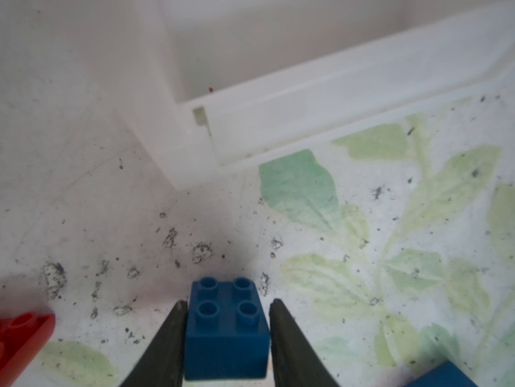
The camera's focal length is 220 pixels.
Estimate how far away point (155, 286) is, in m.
0.107
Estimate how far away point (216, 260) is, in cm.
10.8
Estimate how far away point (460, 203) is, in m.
0.113
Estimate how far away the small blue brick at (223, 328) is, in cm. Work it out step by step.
True size ≈ 3.0 cm
Endpoints: (186, 328), (268, 329)
Apparent size = √((268 − 186)² + (329 − 328)²) = 82 px
Distance = focal length × true size / apparent size = 220 × 3.0 / 82 = 8.0 cm
